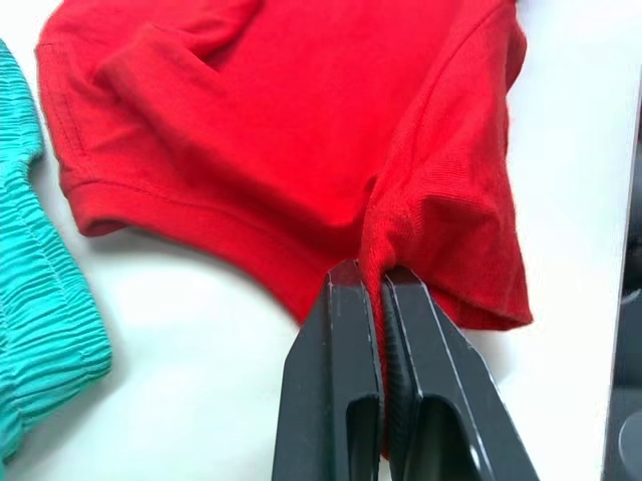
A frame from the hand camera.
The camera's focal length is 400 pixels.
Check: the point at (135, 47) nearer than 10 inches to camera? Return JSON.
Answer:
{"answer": true}
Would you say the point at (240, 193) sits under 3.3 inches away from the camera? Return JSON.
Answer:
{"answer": false}
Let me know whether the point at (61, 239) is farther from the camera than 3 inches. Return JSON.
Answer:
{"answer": true}
